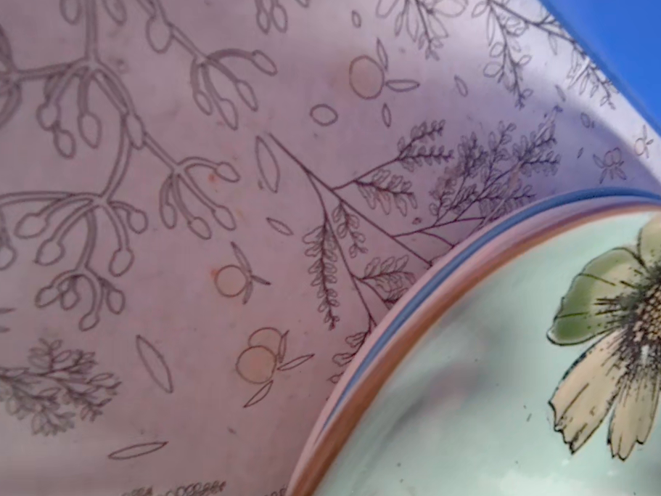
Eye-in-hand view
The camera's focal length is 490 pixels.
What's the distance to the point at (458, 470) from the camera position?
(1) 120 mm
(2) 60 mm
(1) 120 mm
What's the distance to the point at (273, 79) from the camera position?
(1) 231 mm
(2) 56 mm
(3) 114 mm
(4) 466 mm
(3) 114 mm
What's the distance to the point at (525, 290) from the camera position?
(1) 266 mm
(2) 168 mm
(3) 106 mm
(3) 106 mm
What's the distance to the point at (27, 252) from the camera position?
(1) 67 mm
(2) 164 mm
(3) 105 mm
(3) 105 mm
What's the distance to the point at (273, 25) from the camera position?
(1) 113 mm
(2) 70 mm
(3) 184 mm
(1) 113 mm
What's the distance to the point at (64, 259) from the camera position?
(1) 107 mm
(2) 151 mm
(1) 107 mm
